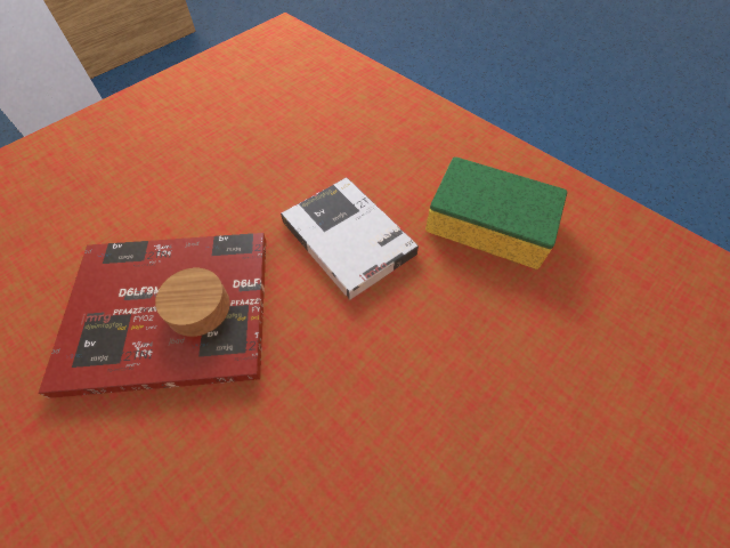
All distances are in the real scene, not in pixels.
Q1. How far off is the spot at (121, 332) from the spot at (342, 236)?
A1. 198 mm

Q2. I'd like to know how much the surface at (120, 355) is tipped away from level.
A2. 0°

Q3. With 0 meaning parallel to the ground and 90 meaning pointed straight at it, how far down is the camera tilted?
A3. 58°

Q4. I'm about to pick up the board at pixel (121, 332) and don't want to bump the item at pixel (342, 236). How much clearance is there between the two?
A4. 24 mm

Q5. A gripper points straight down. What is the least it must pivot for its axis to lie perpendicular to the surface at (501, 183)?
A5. 0°

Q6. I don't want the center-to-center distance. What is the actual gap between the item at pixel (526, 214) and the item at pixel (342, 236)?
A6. 25 mm

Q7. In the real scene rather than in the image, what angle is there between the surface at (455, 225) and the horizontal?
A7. 89°

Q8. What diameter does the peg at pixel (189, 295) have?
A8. 51 mm

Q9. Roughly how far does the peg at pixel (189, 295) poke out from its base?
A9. 21 mm

